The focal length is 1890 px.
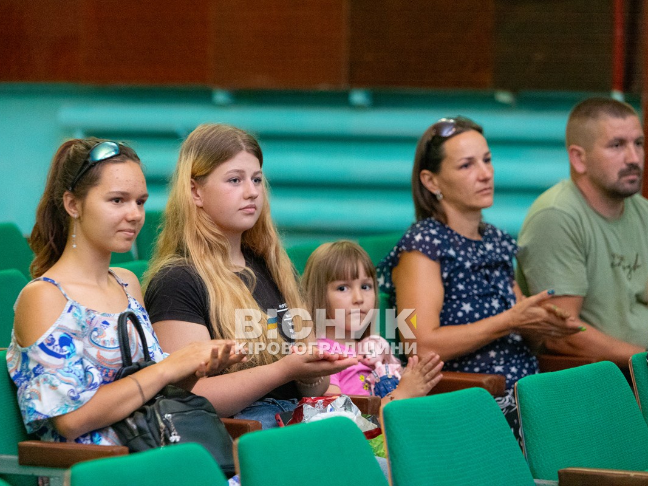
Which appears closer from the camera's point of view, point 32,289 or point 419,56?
point 32,289

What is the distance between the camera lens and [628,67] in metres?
9.08

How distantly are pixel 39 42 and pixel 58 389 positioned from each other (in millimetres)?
6850

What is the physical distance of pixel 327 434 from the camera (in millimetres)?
3514

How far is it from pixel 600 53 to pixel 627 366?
2823 millimetres

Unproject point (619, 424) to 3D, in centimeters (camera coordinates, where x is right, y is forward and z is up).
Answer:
(75, 478, -46)

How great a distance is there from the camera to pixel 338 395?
5.45 m

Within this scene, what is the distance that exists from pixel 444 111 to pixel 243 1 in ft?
4.10

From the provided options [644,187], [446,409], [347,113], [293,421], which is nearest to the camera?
[446,409]

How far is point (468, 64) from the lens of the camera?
9.65 metres

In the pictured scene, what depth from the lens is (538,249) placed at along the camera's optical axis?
7124 millimetres

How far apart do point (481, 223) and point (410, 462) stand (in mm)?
3374

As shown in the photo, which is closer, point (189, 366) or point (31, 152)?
point (189, 366)

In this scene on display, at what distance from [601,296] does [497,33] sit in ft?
9.07

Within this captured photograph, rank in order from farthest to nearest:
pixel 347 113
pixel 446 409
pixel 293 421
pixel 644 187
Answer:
1. pixel 347 113
2. pixel 644 187
3. pixel 293 421
4. pixel 446 409

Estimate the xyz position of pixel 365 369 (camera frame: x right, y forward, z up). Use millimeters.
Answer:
(138, 6301, -423)

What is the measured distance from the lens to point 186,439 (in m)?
4.18

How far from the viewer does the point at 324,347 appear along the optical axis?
5609 millimetres

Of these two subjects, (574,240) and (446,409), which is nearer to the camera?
(446,409)

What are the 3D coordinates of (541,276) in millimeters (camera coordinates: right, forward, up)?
(816, 7073, -124)

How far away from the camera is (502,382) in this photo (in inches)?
231

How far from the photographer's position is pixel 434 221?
673 cm

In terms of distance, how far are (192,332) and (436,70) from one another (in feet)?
16.8
